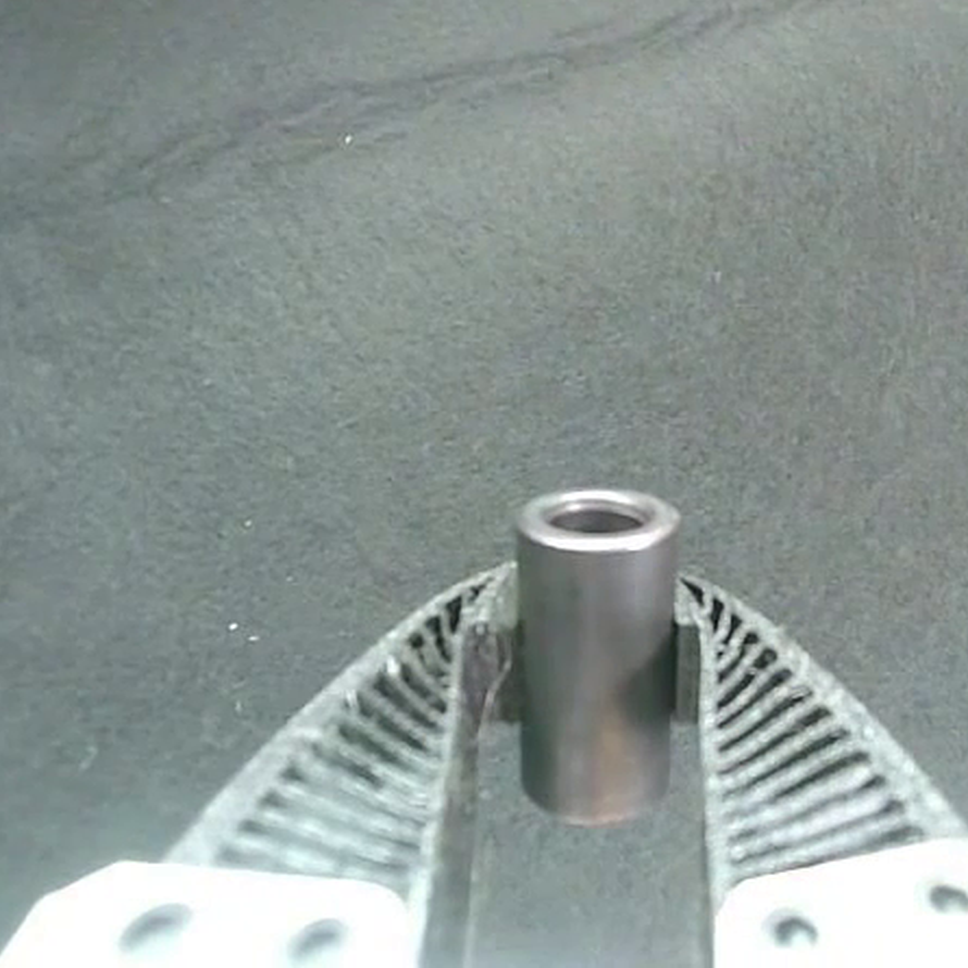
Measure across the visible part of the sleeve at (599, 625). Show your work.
Actual size ≈ 4.1 cm
Opposite edges: (592, 826), (605, 491)
Size in pixels = sqrt((605 - 592)^2 + (826 - 491)^2) = 335 px
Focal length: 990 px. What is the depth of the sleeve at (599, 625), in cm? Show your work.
Distance = focal length * actual size / size in pixels = 990 * 4.1 / 335 = 12.1 cm
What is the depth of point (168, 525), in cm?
17.9
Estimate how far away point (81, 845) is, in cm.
15.4
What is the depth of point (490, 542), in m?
0.197
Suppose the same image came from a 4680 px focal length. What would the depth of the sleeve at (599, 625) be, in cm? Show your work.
Distance = focal length * actual size / size in pixels = 4680 * 4.1 / 335 = 57.3 cm
